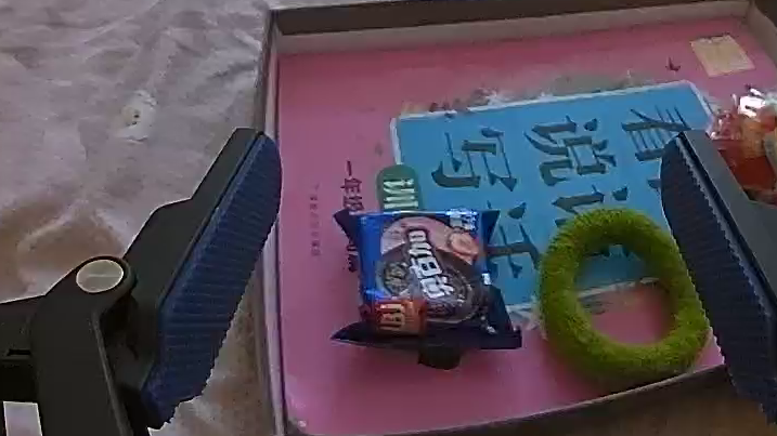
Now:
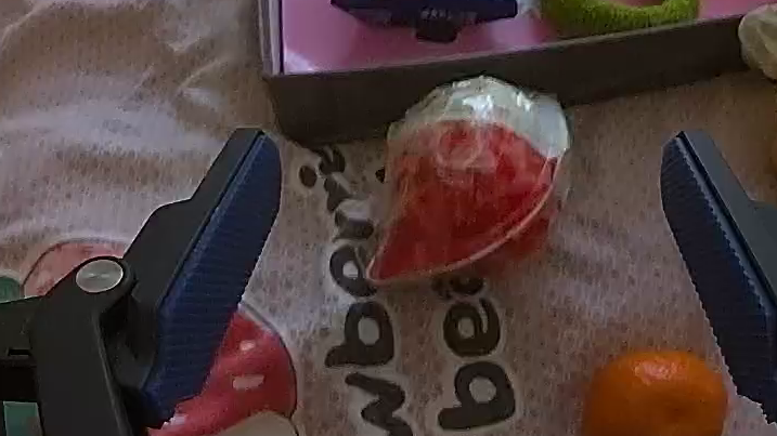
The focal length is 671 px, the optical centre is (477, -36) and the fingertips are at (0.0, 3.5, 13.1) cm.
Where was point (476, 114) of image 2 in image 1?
out of view
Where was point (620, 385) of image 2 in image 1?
out of view
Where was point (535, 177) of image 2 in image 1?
out of view
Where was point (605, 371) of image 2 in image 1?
out of view
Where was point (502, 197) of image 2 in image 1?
out of view
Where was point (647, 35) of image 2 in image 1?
[650, 388]
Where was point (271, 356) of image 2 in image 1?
out of view
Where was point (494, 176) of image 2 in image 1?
out of view
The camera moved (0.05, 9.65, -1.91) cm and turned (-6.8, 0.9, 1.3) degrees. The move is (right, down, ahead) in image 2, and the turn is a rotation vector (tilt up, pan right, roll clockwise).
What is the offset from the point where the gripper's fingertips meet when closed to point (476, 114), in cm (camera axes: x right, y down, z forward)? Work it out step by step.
In image 1: out of view, so can't triangulate
Depth ~ 17.7 cm
Right of the camera = (x - centre x) * depth / focal length = (476 - 477) * 17.7 / 671 = 0.0 cm
Down from the camera = (y - centre y) * depth / focal length = (114 - (-36)) * 17.7 / 671 = 4.0 cm
From the fingertips = (right, down, depth) - fingertips = (0.0, 4.0, 17.7) - (0.0, 3.5, 13.1) = (0.0, 0.5, 4.6) cm
Between the fingers? no
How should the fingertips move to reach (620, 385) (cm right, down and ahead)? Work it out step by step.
In image 1: out of view, so can't triangulate
Depth ~ 15.0 cm
Right of the camera ~ 3.8 cm
Down from the camera ~ 11.2 cm
From the fingertips = (right, down, depth) - fingertips = (3.8, 11.2, 15.0) - (0.0, 3.5, 13.1) = (3.8, 7.7, 1.9) cm
Between the fingers? no
